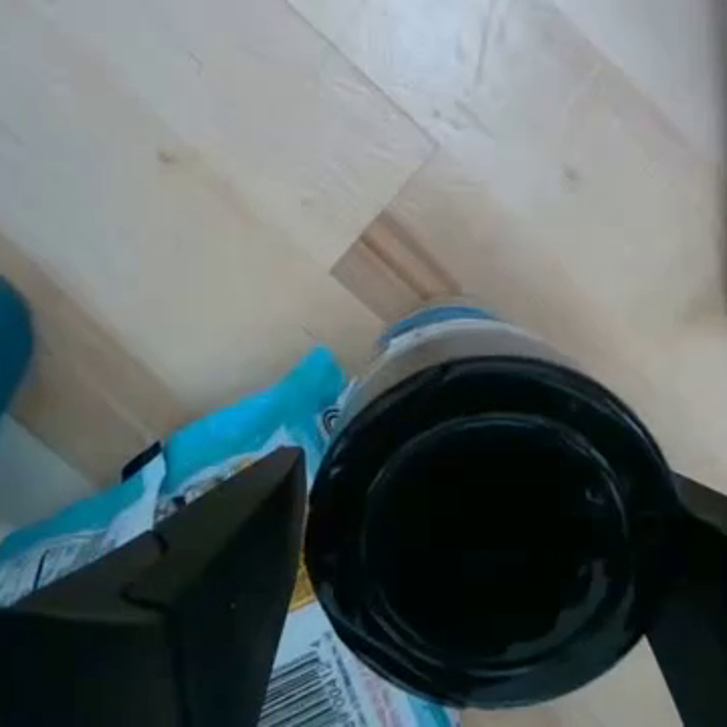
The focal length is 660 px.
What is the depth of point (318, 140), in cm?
16.8
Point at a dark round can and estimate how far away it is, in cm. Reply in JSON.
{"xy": [489, 530], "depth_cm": 7.7}
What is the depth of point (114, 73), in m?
0.167
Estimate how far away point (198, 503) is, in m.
0.082
